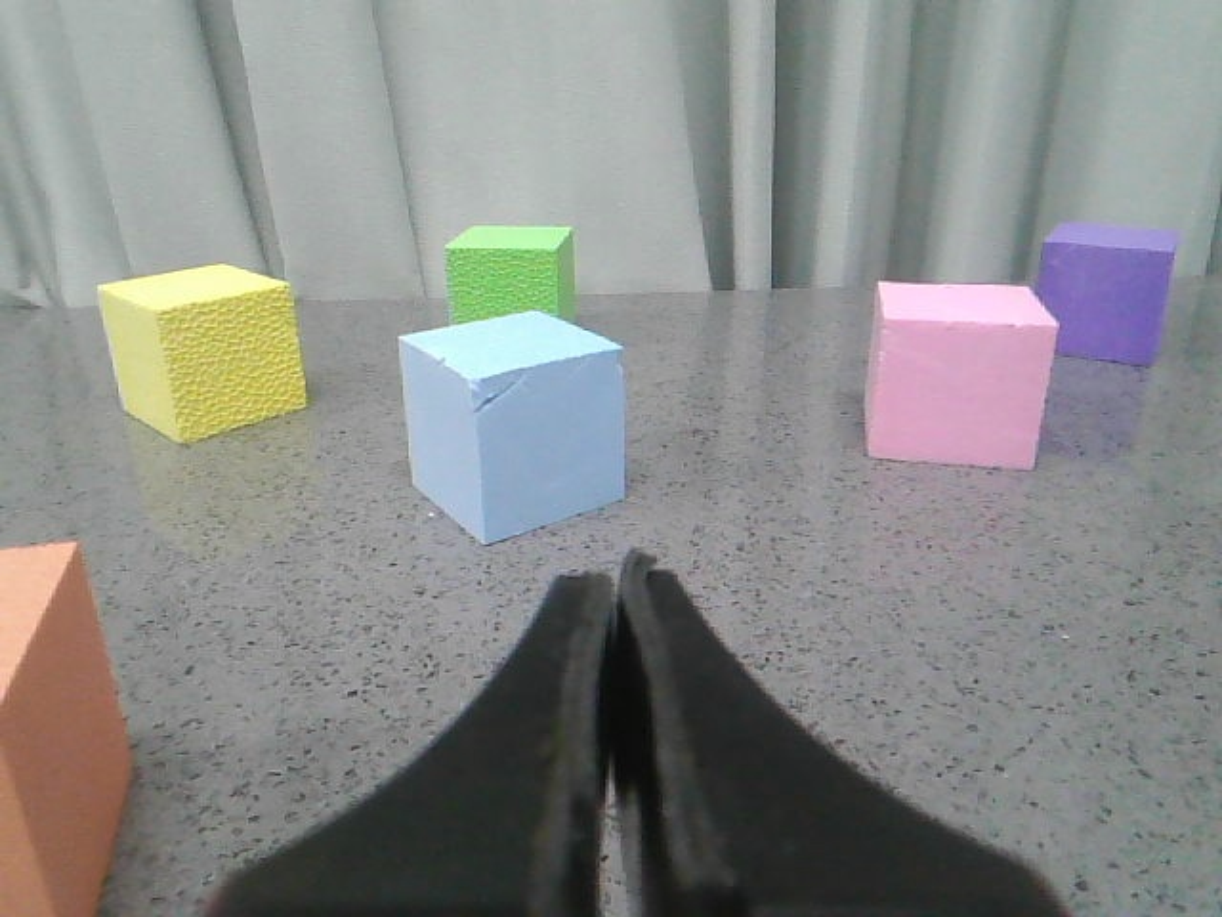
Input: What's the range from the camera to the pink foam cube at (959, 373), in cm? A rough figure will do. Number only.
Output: 36
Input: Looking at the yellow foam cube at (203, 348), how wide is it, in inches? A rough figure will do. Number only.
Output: 3
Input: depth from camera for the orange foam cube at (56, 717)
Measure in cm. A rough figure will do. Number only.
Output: 18
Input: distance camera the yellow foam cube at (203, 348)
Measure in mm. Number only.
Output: 400
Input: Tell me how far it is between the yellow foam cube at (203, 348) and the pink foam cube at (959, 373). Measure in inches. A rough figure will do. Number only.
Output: 12
